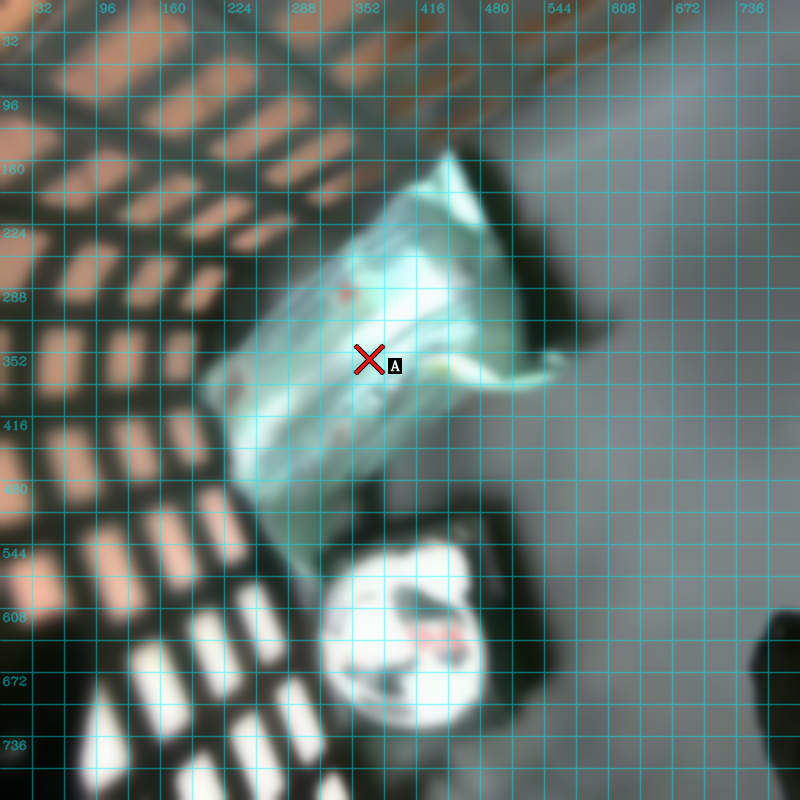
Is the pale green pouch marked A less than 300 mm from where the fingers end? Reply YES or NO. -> YES
